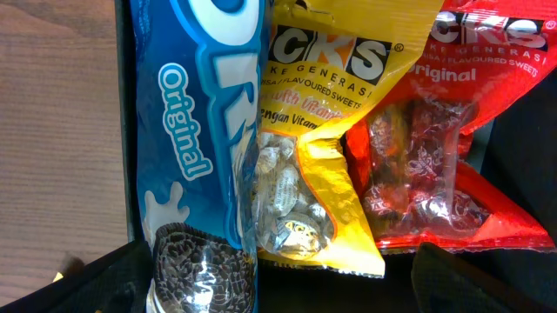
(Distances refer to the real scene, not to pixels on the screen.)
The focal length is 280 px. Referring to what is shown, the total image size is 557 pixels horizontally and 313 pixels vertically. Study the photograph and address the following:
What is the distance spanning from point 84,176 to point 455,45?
22.2 cm

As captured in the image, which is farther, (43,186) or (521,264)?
(43,186)

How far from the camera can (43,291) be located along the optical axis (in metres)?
0.062

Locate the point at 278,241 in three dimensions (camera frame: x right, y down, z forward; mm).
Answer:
(-1, 42, 141)

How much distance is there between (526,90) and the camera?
0.419ft

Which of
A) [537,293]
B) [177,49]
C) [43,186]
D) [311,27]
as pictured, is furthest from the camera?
[43,186]

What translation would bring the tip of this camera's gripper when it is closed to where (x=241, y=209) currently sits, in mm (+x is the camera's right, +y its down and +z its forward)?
(-12, -16, -1)

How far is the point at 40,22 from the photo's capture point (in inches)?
6.14

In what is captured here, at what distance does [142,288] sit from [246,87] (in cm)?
7.3

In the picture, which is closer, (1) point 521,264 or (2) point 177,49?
(2) point 177,49

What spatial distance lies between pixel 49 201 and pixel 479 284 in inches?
9.07

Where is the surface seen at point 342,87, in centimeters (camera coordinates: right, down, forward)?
(2.6, -2.9, 11.7)

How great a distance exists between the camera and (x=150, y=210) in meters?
0.089

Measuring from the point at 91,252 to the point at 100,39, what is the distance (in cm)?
14.1

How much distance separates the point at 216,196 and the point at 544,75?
0.152 m

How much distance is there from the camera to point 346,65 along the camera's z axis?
0.115m

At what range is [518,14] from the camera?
0.128m

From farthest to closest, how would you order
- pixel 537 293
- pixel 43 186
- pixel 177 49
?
pixel 43 186
pixel 537 293
pixel 177 49

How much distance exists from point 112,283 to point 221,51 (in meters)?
0.071

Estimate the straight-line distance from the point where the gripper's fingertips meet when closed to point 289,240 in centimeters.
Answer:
4.6

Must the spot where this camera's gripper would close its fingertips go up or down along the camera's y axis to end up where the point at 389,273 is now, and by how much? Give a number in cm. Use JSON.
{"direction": "down", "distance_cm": 4.0}

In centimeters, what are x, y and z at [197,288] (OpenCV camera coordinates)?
(-2.6, 4.1, 8.8)

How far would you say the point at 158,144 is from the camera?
0.083m

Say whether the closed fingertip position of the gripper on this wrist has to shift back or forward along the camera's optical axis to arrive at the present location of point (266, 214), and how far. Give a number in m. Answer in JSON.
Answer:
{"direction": "forward", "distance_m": 0.043}

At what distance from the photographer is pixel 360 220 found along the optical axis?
0.465 feet

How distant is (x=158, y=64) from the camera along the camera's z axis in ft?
0.255

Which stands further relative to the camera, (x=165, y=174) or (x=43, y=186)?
(x=43, y=186)
